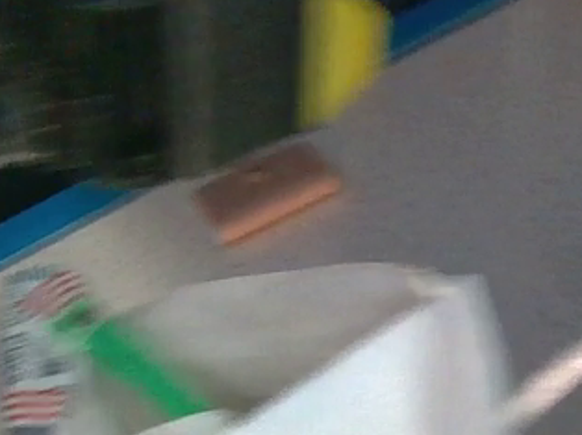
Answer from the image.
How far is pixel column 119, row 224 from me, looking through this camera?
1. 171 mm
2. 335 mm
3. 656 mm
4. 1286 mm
3
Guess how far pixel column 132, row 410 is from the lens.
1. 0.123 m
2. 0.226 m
2
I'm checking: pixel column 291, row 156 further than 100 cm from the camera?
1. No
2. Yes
1
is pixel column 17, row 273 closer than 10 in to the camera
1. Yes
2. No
2
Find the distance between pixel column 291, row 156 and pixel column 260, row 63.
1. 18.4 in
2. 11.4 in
1
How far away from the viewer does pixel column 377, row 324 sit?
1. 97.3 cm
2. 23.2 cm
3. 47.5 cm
2
